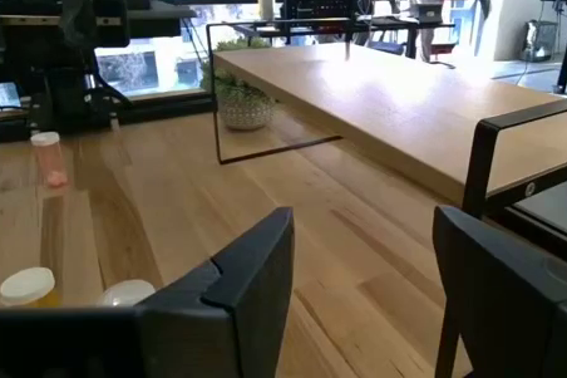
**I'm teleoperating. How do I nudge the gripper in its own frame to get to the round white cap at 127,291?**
Left: 0.134 m, down: 0.109 m, forward: 0.103 m.

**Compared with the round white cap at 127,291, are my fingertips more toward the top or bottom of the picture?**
Top.

